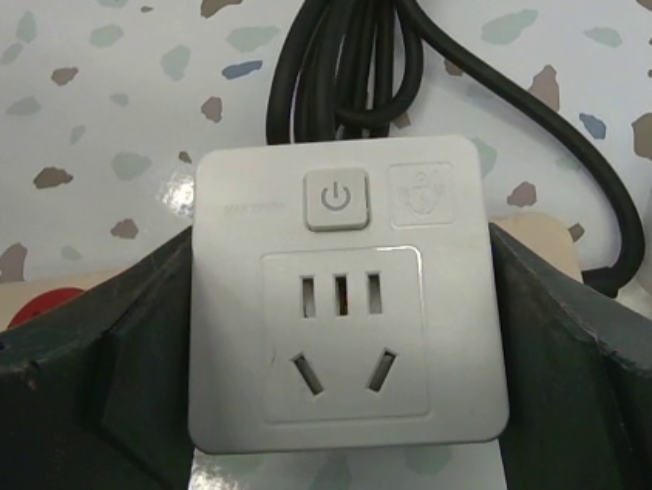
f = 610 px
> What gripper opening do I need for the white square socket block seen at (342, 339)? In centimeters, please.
5.8
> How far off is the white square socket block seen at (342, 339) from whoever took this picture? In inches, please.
4.6
